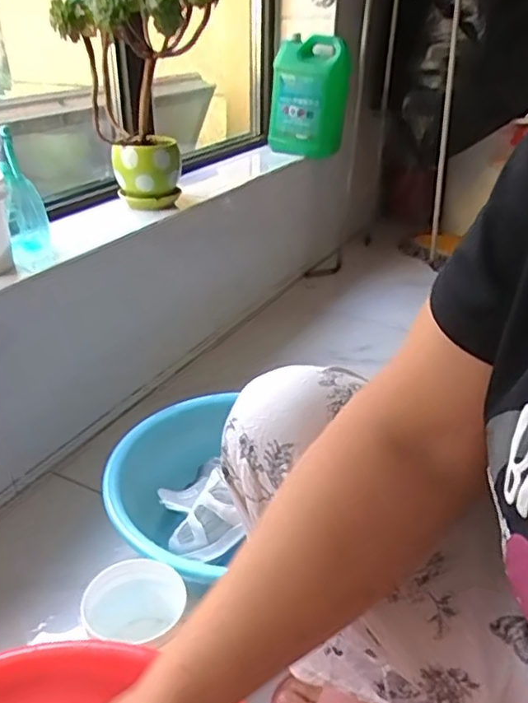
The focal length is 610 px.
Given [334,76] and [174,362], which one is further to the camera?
[334,76]

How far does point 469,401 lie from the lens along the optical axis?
1.026 feet

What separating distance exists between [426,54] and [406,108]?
13.4 centimetres

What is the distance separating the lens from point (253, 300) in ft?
4.962

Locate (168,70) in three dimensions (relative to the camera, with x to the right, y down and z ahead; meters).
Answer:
(-0.233, -0.680, 1.514)

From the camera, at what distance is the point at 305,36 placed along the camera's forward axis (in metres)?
1.460

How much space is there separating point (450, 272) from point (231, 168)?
4.393ft

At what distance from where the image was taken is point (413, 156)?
6.821 feet

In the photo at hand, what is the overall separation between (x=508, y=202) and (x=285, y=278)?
138.5cm

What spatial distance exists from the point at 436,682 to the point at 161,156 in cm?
97.0

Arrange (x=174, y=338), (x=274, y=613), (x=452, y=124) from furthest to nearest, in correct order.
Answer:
(x=452, y=124) > (x=174, y=338) > (x=274, y=613)

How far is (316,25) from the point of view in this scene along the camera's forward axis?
1461 mm

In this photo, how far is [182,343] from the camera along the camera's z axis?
127.0 centimetres

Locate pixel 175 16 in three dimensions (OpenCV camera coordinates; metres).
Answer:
(-0.128, -0.478, 0.897)

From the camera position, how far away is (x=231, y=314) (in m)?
1.424

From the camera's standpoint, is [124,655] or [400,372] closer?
[400,372]

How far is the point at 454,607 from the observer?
0.368 metres

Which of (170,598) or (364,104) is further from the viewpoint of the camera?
(364,104)

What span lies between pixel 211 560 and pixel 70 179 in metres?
0.788

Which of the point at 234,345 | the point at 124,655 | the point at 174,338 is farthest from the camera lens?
the point at 234,345

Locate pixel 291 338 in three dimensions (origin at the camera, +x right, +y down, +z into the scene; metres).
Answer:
(0.068, -0.031, 1.548)

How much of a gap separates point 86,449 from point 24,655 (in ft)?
1.709

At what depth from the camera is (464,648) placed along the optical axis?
1.209 ft
